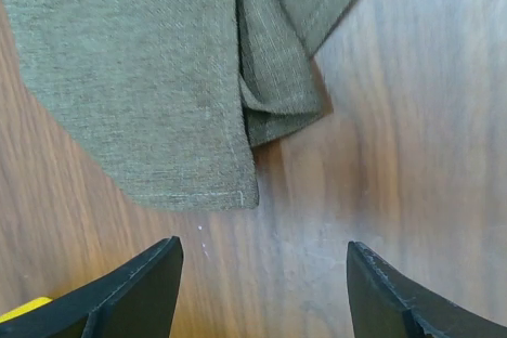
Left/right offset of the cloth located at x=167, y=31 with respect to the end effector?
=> left 4.5 cm
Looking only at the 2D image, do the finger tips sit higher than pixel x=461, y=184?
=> no
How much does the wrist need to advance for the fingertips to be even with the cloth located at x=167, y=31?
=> 9.7 cm
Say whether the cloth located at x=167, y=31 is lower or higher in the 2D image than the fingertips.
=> higher
